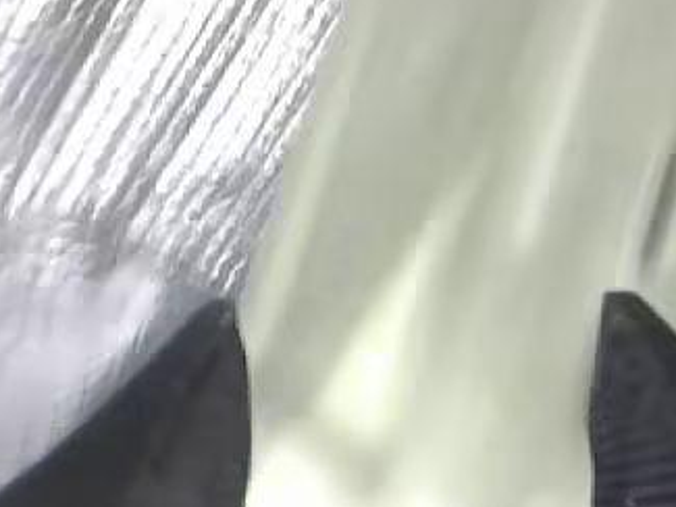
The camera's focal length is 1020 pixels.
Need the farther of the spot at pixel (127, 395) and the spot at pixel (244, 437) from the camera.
The spot at pixel (244, 437).

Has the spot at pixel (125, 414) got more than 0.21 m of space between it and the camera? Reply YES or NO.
NO.

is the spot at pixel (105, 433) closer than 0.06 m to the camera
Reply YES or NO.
NO.

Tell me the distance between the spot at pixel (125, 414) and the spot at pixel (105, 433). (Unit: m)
0.003 m.

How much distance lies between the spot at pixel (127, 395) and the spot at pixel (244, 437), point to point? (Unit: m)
0.025 m.

